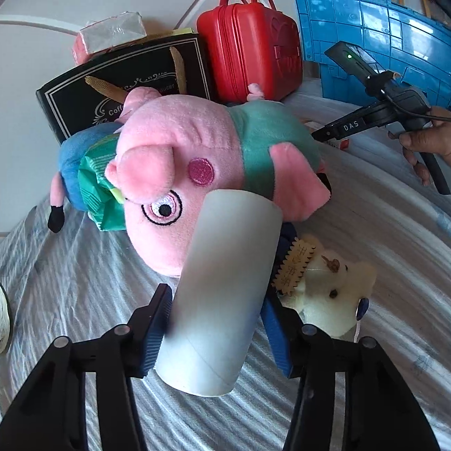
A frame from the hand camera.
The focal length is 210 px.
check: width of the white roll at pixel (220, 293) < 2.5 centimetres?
no
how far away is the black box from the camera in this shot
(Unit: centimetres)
The camera is 19.4 centimetres from the black box.
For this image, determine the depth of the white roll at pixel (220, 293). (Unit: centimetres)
Roughly 9.0 centimetres from the viewpoint.
